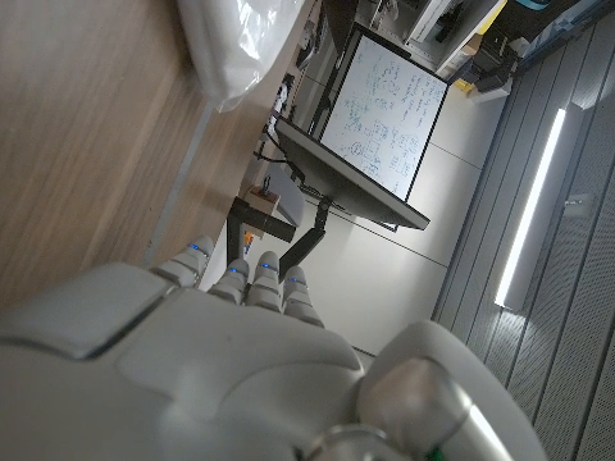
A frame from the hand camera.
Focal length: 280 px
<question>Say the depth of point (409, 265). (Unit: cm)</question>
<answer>Close to 233.3 cm.</answer>
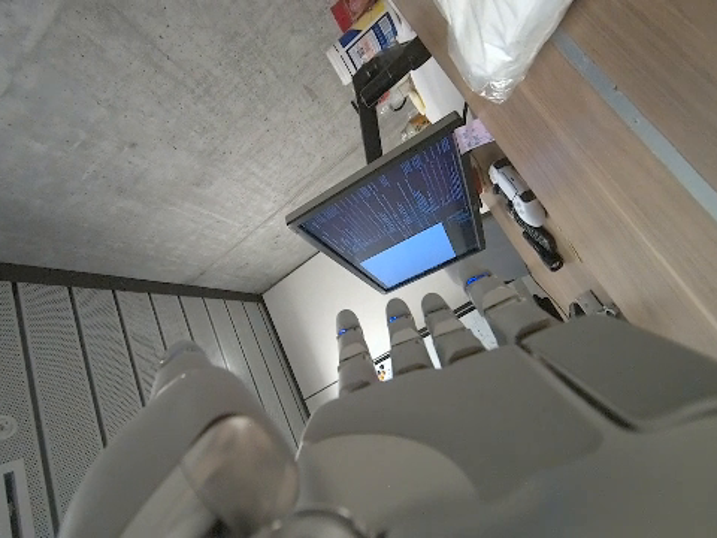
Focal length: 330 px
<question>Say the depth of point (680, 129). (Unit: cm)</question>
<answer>Close to 23.2 cm.</answer>
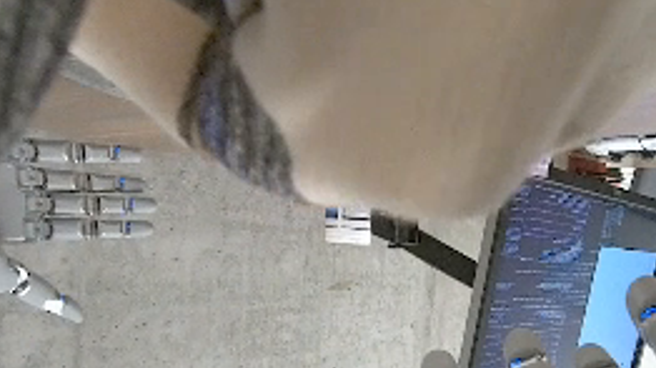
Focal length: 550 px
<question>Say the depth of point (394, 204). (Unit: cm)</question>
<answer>Close to 8.3 cm.</answer>
